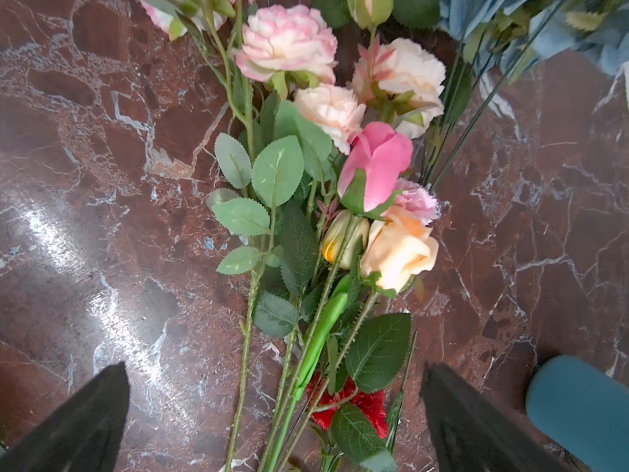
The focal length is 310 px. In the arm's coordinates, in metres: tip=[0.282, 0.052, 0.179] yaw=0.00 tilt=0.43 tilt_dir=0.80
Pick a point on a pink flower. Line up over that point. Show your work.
Pink flower: pixel (382, 152)
Where the gripper would land: (213, 237)
Error right in the image ~ 0.100 m
Error up in the image ~ 0.065 m
Image right, in the arm's axes = (cos(yaw), sin(yaw)) = (cos(0.00), sin(0.00)) = (1.000, 0.000)
Image up, in the arm's axes = (-sin(yaw), cos(yaw)) = (0.000, 1.000)
Move = error right * image right + error up * image up = 0.100 * (1.000, 0.000) + 0.065 * (0.000, 1.000) = (0.100, 0.065) m
Target = tip + move = (0.282, 0.052) + (0.100, 0.065) = (0.382, 0.117) m
Distance to move = sqrt(0.100**2 + 0.065**2) = 0.119 m
Lined up already (within 0.02 m)? 0.119 >= 0.02, so no
